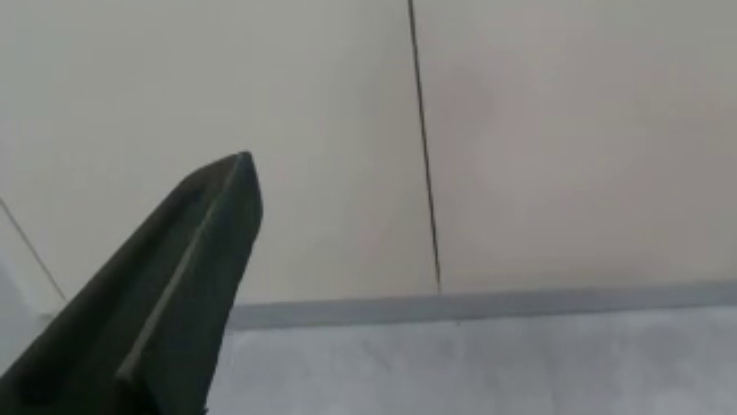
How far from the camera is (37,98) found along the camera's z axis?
0.63 m

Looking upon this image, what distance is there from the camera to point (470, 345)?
84.2 centimetres

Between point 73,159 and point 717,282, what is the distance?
639 mm

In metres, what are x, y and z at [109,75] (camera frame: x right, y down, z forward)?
(-0.198, -0.103, 0.612)

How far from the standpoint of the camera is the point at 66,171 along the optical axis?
2.240 ft

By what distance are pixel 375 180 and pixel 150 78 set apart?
0.20m

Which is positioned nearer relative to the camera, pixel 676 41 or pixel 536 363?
pixel 676 41

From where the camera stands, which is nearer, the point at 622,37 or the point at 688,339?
the point at 622,37

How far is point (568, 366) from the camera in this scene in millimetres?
810

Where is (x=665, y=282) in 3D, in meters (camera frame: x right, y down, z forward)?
(0.317, 0.079, 0.751)

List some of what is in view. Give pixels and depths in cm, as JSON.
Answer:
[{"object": "double cabinet doors", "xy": [397, 19], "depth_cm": 55.7}]

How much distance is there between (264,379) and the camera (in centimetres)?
84.9

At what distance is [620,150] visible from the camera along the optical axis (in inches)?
24.88

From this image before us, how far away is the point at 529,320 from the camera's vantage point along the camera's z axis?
85.8 centimetres

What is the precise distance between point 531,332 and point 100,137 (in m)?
0.50

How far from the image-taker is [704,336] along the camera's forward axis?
817 mm

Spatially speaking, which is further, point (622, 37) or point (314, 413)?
point (314, 413)

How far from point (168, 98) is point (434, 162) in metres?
0.22
